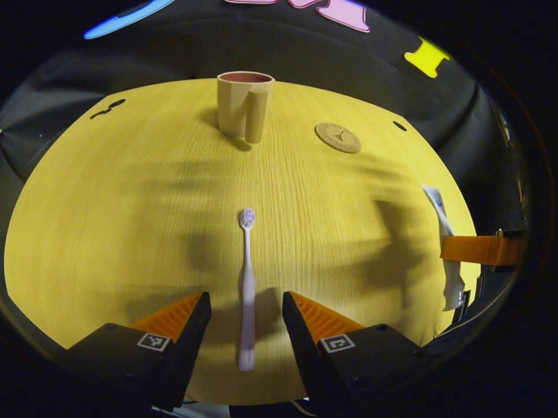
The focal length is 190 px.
The nearer to the camera, of the surface at (386, 224) and the surface at (122, 105), is the surface at (386, 224).
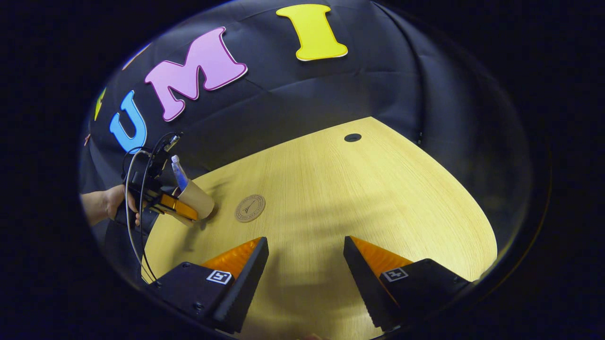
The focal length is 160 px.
The nearer to the camera, of the surface at (248, 180) and the surface at (289, 131), is the surface at (248, 180).
